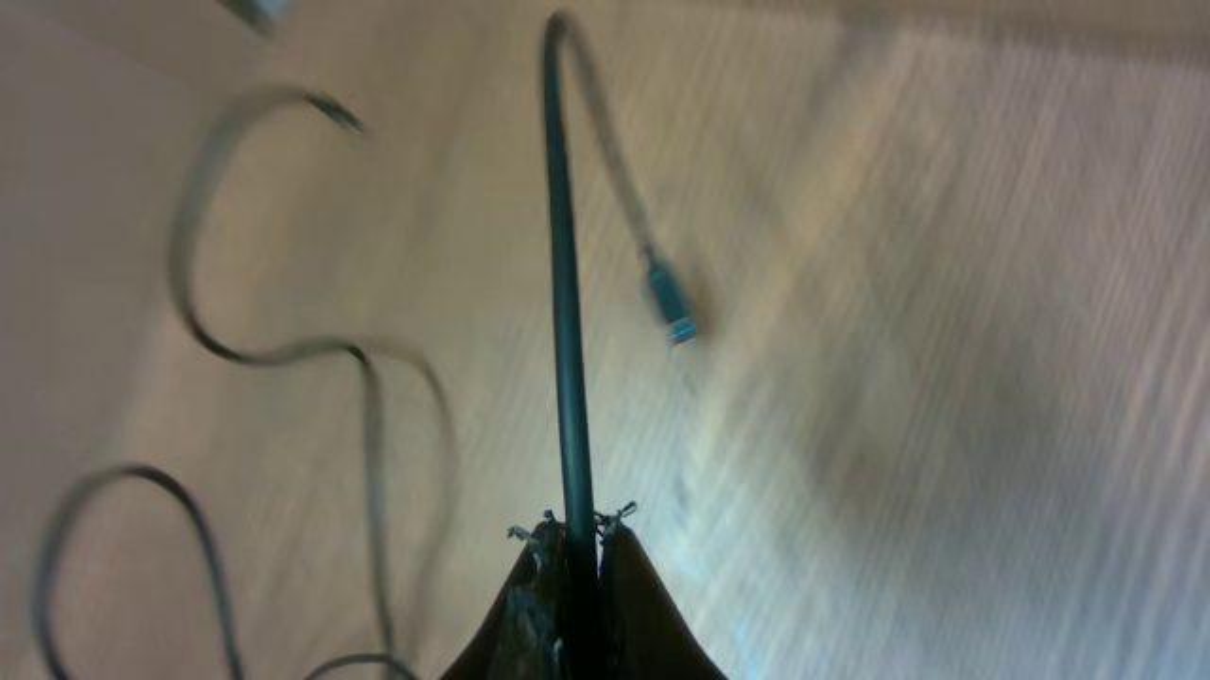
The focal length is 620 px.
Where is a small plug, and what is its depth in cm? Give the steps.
Location: (662, 280)
Opposite edges: (652, 253), (686, 339)
Span in the image = sqrt((686 - 652)^2 + (339 - 253)^2) = 92 px
Real span ≈ 5.0 cm
Distance from the camera = focal length * real span / span in the image = 620 * 5.0 / 92 = 33.7 cm
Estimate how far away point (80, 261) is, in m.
0.363
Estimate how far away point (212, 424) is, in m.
0.394
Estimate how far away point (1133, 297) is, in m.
0.259
